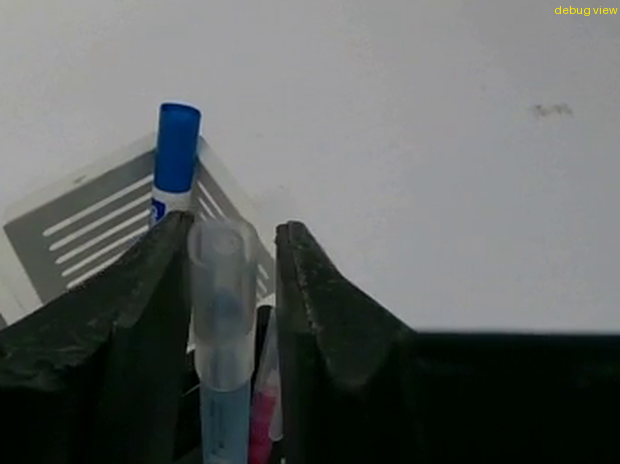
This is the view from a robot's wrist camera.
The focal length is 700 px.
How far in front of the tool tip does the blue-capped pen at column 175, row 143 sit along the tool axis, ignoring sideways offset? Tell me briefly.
84 millimeters ahead.

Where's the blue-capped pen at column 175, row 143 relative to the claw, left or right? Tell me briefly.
I'd say left.

